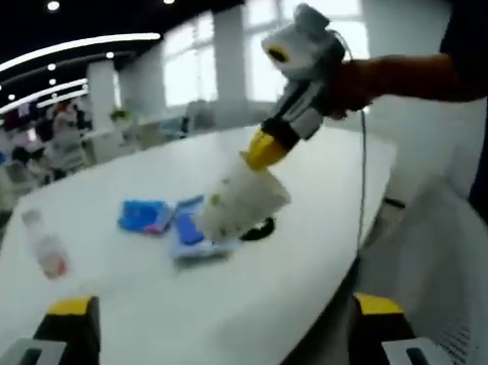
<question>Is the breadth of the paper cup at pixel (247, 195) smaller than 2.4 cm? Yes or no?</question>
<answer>No</answer>
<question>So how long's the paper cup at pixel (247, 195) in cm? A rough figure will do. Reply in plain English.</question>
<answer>Roughly 9 cm.</answer>
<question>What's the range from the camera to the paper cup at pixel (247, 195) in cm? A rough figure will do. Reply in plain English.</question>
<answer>Its depth is about 18 cm.</answer>
